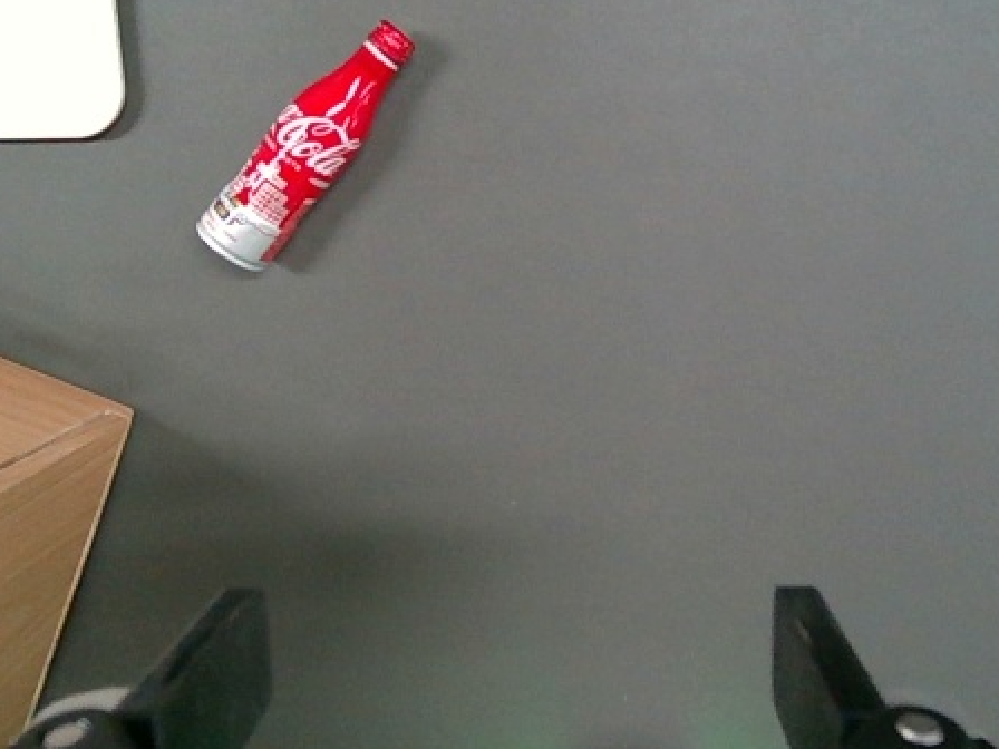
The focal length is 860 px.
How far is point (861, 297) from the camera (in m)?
0.622
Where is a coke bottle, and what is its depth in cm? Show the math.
Location: (304, 146)
Edges: (222, 258), (400, 29)
Size in pixels = √((400 − 222)² + (258 − 29)²) = 290 px
Actual size ≈ 18.9 cm
Distance from the camera = focal length × actual size ÷ size in pixels = 860 × 18.9 ÷ 290 = 56.0 cm
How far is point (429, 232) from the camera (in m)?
0.610
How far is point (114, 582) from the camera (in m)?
0.654
